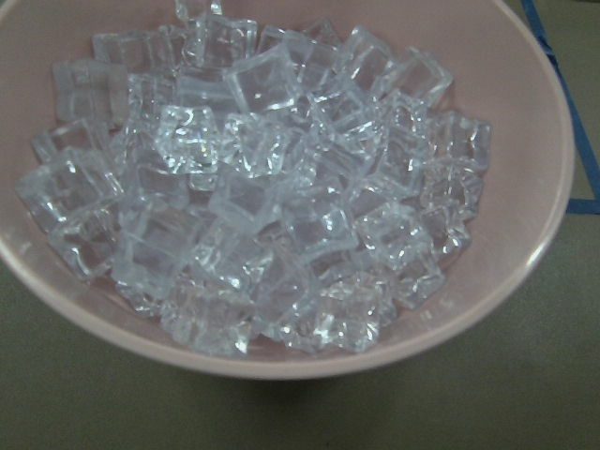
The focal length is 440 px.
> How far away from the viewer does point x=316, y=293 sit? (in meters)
0.158 m.
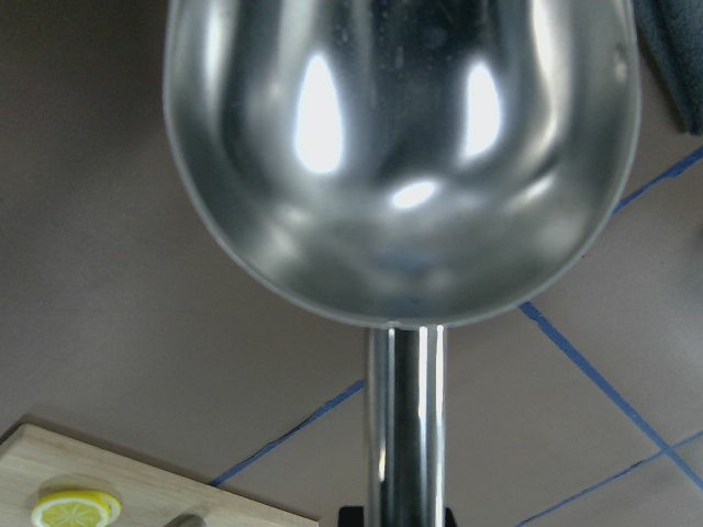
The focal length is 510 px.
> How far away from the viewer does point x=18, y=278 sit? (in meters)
0.310 m.
